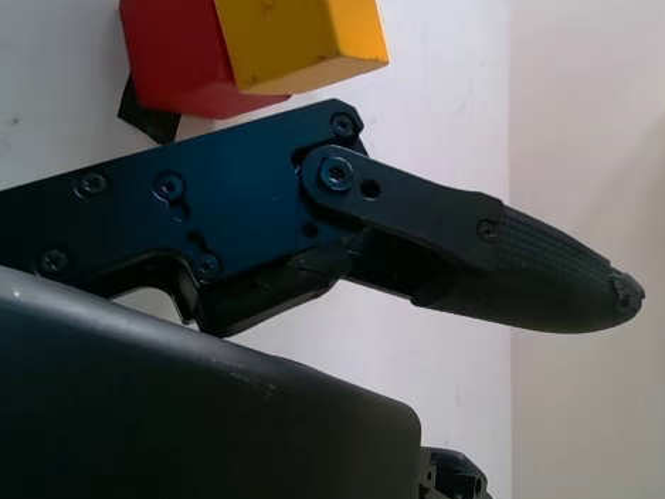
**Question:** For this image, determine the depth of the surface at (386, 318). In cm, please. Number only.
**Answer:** 41.2

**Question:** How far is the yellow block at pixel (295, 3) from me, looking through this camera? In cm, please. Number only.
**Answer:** 20.0

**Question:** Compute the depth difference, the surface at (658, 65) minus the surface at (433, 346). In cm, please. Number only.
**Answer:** 37.7

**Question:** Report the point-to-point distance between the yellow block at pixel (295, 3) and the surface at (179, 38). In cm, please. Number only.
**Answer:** 5.5

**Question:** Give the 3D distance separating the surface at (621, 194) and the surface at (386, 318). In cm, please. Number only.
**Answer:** 54.2

